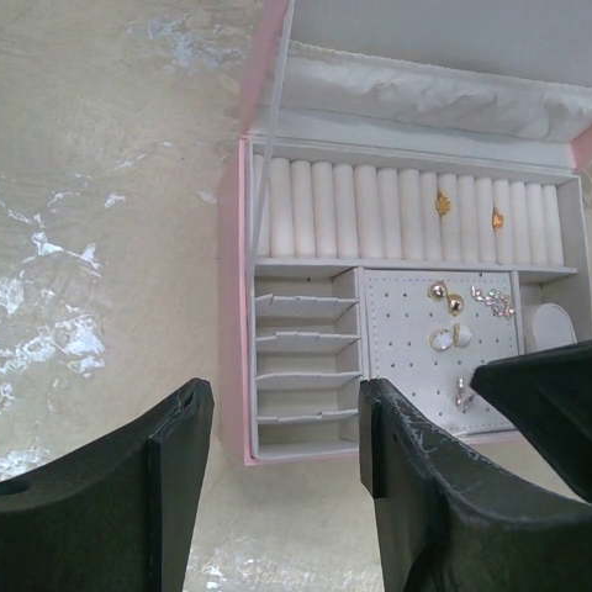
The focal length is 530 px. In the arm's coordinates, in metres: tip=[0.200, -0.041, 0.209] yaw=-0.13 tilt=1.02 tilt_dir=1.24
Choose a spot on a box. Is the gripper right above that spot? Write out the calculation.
Box: at (474, 93)
Going straight down, the gripper lands at: (204, 386)
Gap right in the picture ≈ 0.120 m
Gap up in the picture ≈ 0.156 m
Picture right, in the arm's axes = (cos(yaw), sin(yaw)) = (cos(-0.13), sin(-0.13)) = (0.992, -0.130)
Picture up, in the arm's axes = (-sin(yaw), cos(yaw)) = (0.130, 0.992)
Move = gap right × picture right + gap up × picture up = 0.120 × (0.992, -0.130) + 0.156 × (0.130, 0.992) = (0.139, 0.139) m
Goal = tip + move = (0.200, -0.041) + (0.139, 0.139) = (0.339, 0.098) m
Distance to move = √(0.139² + 0.139²) = 0.197 m
Lined up (within 0.02 m)? 0.197 ≥ 0.02, so no
